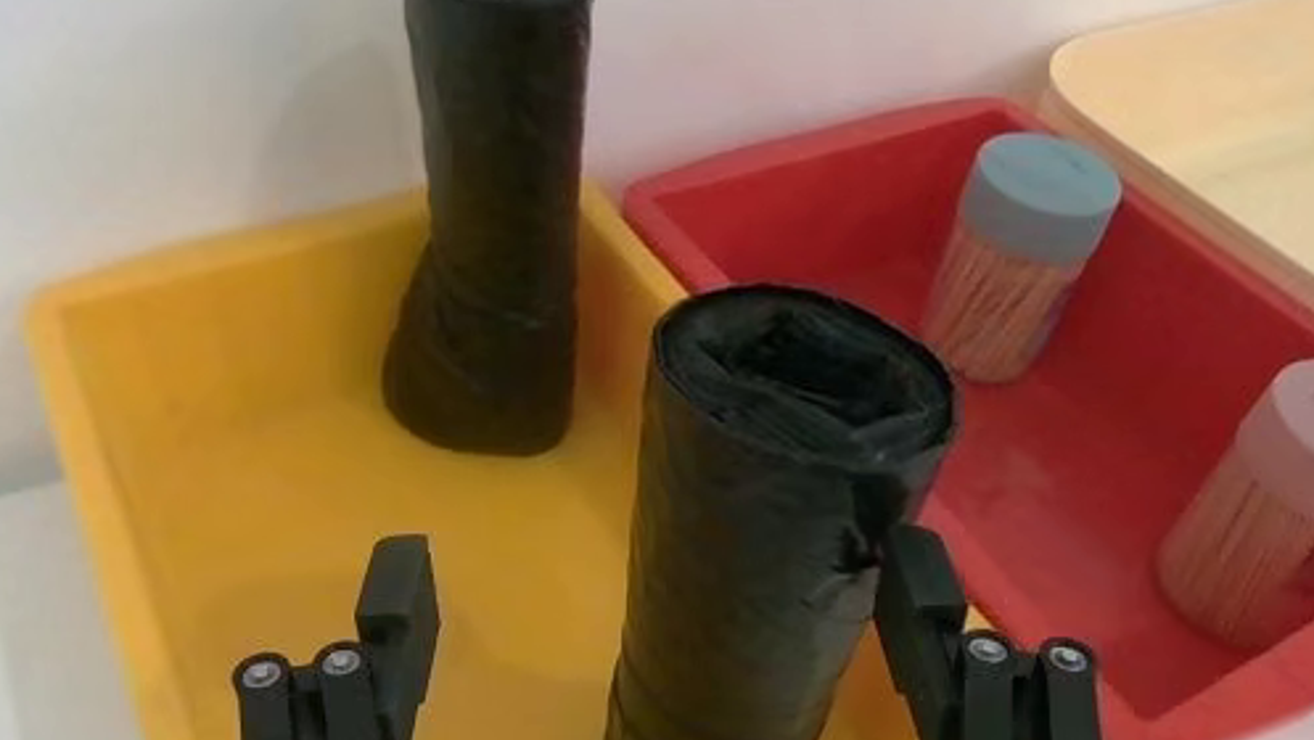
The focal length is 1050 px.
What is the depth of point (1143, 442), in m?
0.400
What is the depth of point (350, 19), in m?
0.294
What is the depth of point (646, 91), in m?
0.358
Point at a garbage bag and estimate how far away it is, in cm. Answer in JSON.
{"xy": [477, 376], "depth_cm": 33.8}
